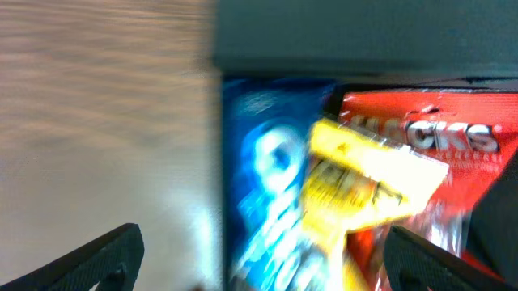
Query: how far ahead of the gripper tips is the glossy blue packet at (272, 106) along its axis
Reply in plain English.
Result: Along the tool axis, the glossy blue packet at (272, 106) sits beyond the tool tip by 65 millimeters.
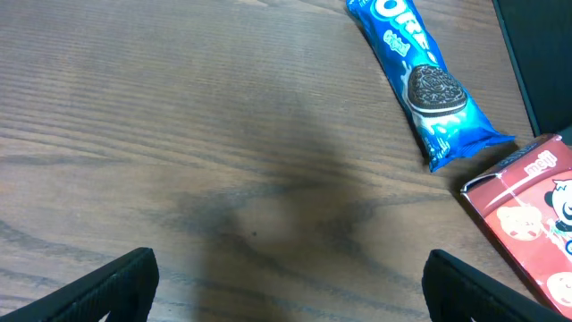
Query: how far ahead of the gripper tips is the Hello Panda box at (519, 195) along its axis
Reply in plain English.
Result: Along the tool axis, the Hello Panda box at (519, 195) sits beyond the tool tip by 78 millimeters.
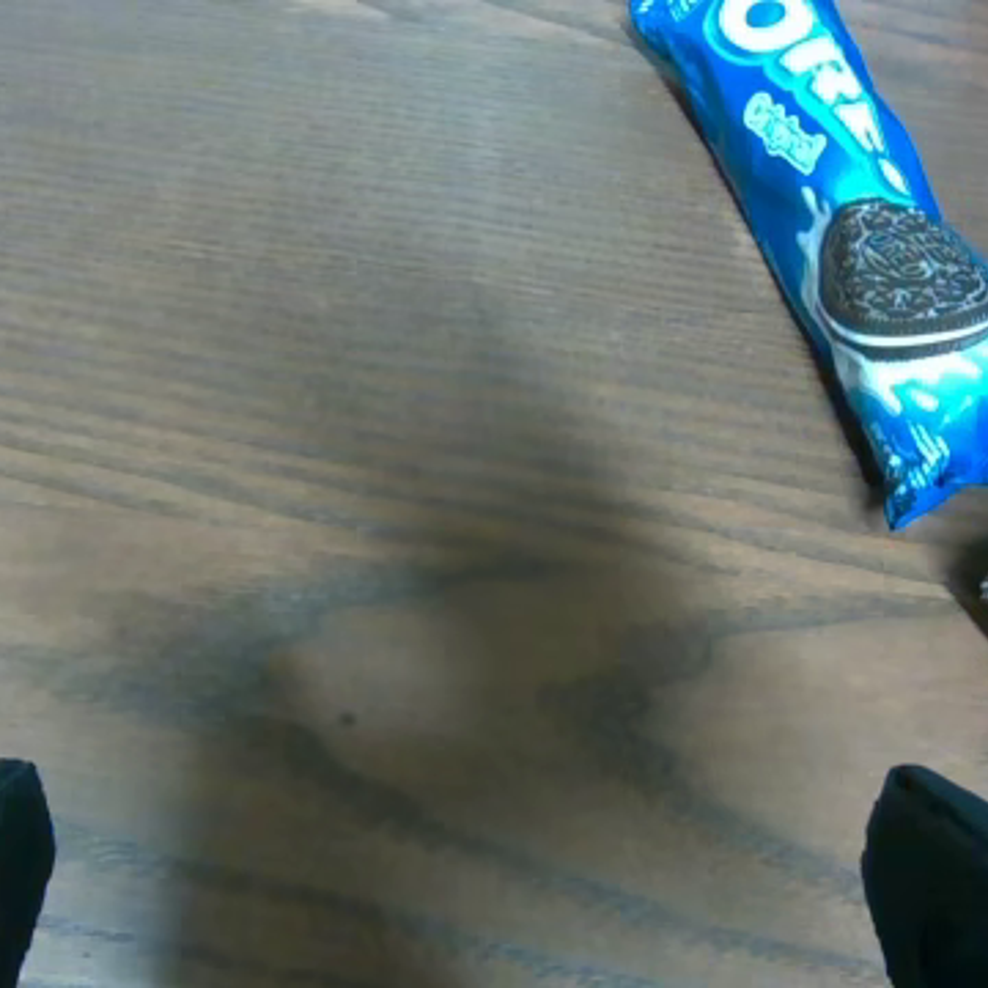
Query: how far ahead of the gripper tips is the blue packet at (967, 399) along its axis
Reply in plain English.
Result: Along the tool axis, the blue packet at (967, 399) sits beyond the tool tip by 116 millimeters.
